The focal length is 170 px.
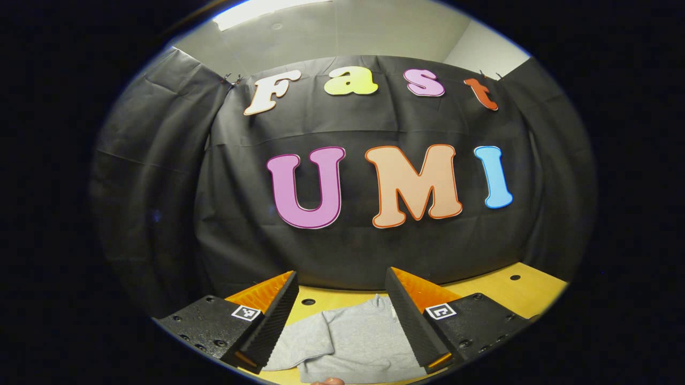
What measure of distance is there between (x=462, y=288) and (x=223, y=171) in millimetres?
1169

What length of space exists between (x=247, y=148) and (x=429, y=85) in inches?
36.17

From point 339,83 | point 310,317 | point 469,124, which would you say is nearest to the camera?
point 310,317

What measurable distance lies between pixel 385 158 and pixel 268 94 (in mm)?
729

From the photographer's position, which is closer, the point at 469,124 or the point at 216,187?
the point at 469,124

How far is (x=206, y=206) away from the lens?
626 millimetres

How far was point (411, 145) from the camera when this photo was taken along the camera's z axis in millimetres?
553

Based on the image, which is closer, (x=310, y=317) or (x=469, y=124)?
(x=310, y=317)

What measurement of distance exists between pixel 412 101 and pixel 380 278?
0.810m

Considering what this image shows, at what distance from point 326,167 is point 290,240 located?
347 mm

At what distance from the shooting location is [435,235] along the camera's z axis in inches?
20.51

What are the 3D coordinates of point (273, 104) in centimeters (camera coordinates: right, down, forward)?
(-34.3, -51.4, 68.8)

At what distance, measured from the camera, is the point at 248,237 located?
2.089 feet

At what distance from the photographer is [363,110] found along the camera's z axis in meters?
0.598

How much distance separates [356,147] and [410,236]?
400 millimetres

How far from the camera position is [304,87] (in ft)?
2.221

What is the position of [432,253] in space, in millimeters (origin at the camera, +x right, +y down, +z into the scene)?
(324, 236, 521)

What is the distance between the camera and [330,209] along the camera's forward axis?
0.573 metres

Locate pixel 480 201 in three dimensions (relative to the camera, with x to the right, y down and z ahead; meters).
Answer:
(0.507, 0.028, 0.476)

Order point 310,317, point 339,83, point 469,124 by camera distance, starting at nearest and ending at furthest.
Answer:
point 310,317
point 469,124
point 339,83

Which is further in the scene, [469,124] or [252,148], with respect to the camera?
[252,148]

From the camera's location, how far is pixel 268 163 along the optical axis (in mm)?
654

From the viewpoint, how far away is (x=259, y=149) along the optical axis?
67.9 centimetres
